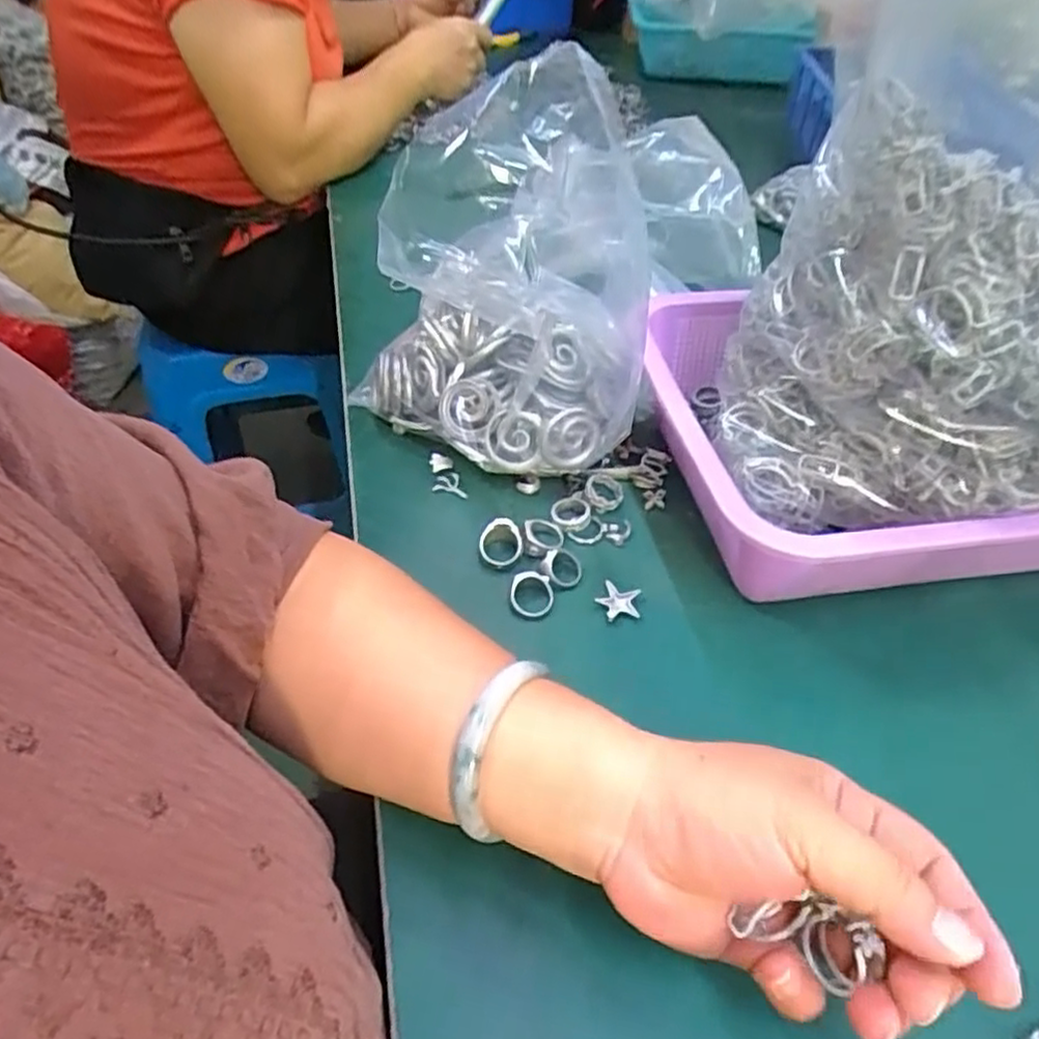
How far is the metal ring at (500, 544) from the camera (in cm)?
39.8
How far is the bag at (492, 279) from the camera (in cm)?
40.6
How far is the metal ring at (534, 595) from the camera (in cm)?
38.2
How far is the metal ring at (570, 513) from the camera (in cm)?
42.5
